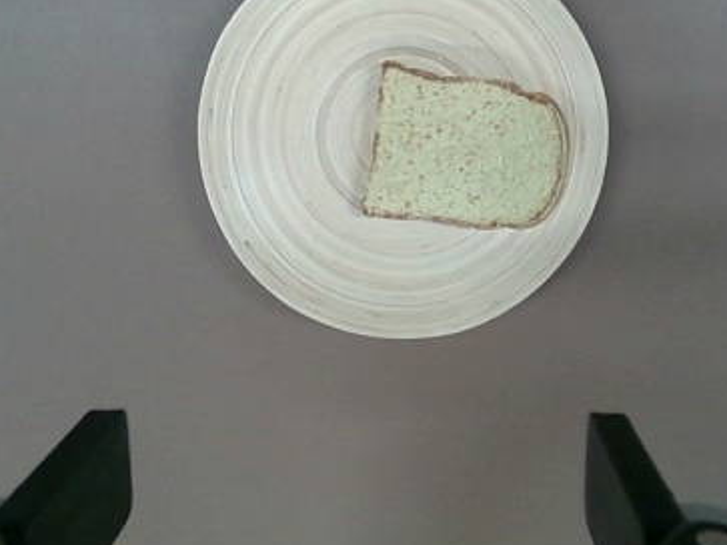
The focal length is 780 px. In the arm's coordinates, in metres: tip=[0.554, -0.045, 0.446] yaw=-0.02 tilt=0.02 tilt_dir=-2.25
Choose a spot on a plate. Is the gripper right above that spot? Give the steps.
Plate: pixel (443, 5)
Going straight down, the gripper lands at: (401, 190)
Gap right in the picture ≈ 0.032 m
Gap up in the picture ≈ 0.135 m
Picture right, in the arm's axes = (cos(yaw), sin(yaw)) = (cos(-0.02), sin(-0.02)) = (1.000, -0.020)
Picture up, in the arm's axes = (-sin(yaw), cos(yaw)) = (0.020, 1.000)
Move = gap right × picture right + gap up × picture up = 0.032 × (1.000, -0.020) + 0.135 × (0.020, 1.000) = (0.035, 0.134) m
New position = tip + move = (0.554, -0.045) + (0.035, 0.134) = (0.589, 0.089) m
Length of the move = √(0.035² + 0.134²) = 0.138 m
Lined up (within 0.02 m)? 0.138 ≥ 0.02, so no
